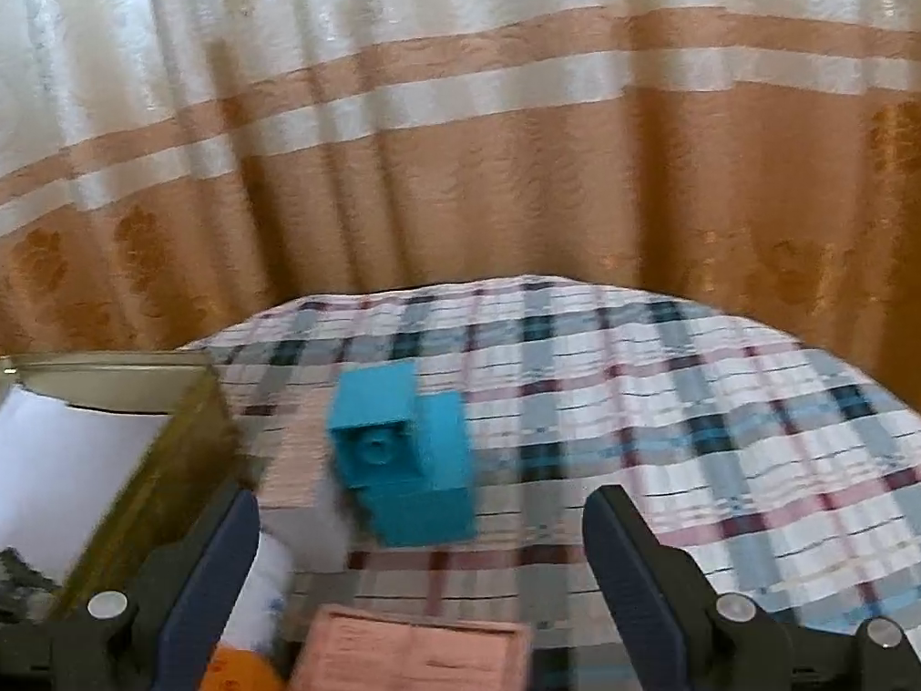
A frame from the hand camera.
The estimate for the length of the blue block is 5 cm.
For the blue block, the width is 3 cm.
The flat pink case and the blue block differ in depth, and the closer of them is the flat pink case.
